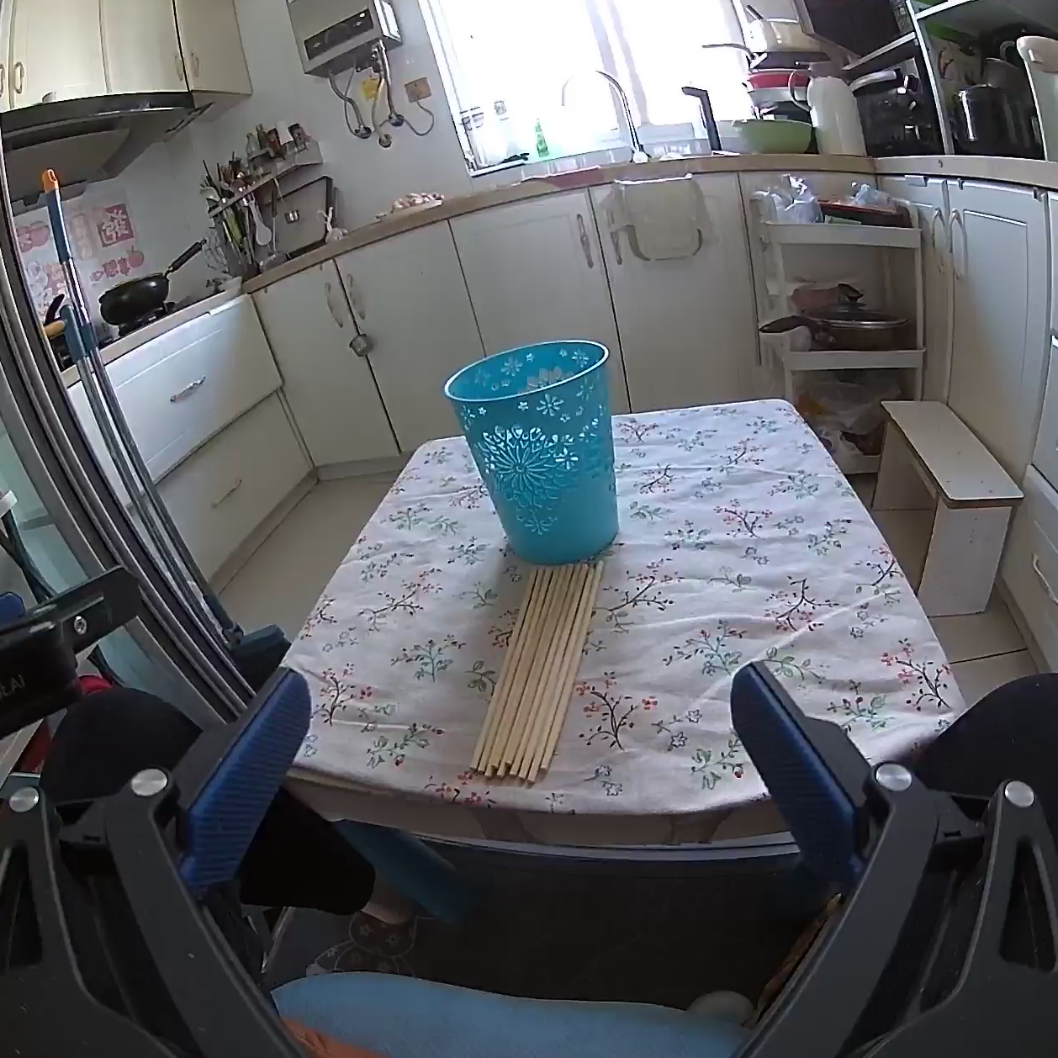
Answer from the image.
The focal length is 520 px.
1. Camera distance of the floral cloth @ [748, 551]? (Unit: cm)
~38.4 cm
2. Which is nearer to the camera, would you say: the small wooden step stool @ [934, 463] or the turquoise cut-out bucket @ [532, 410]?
The turquoise cut-out bucket
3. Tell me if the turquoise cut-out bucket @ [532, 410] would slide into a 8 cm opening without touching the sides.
No
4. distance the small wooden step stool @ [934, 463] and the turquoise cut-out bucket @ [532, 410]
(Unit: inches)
~29.4 in
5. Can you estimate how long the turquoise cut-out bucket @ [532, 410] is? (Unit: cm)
~19.2 cm
